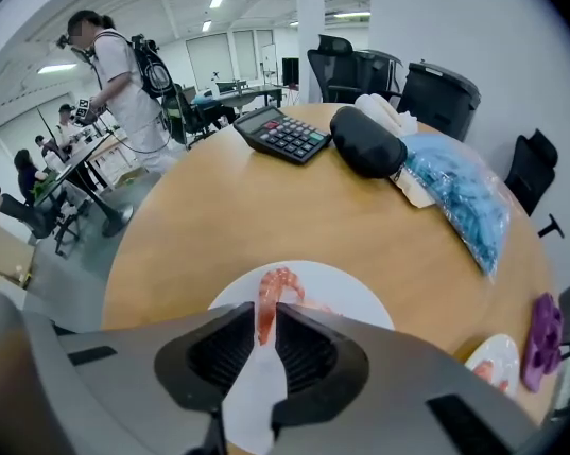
Which is at less depth: the spot at pixel 397,255 or the pink shrimp near 272,294?
1. the spot at pixel 397,255
2. the pink shrimp near 272,294
2
How far apart, point to point, are the pink shrimp near 272,294 and the white plate near 344,294?
1. 3.7 cm
2. 5.8 cm
2
For this image, determine the depth of the spot at pixel 339,224.
1. 31.8 cm
2. 17.2 cm
3. 109.5 cm
4. 59.1 cm
2
Now find how far the spot at pixel 272,248 is from the spot at pixel 277,114.
1. 28.0 cm
2. 53.6 cm
1
